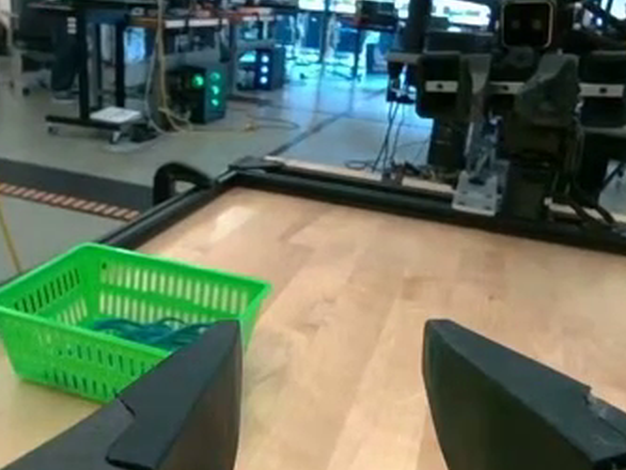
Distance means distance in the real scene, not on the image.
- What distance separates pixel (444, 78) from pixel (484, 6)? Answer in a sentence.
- The actual distance between pixel (444, 78) and pixel (484, 6) is close to 0.8 m.
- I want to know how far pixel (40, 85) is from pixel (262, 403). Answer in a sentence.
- A string stretched from pixel (40, 85) to pixel (262, 403) would measure 6.0 m.
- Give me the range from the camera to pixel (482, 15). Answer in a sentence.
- The camera sees pixel (482, 15) at a depth of 1.2 m.
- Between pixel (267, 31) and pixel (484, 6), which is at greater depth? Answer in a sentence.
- Of pixel (267, 31) and pixel (484, 6), the one with the larger depth is pixel (267, 31).
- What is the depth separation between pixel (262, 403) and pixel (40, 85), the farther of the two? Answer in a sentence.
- The offset in depth of pixel (40, 85) relative to pixel (262, 403) is 5.2 m.
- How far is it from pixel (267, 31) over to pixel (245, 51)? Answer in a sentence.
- Pixel (267, 31) and pixel (245, 51) sit about 0.3 m from each other.
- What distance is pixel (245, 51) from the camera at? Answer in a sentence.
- The distance between the camera and pixel (245, 51) comes out to 5.3 m.
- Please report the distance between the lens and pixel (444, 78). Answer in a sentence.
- The distance between the camera and pixel (444, 78) comes out to 0.6 m.
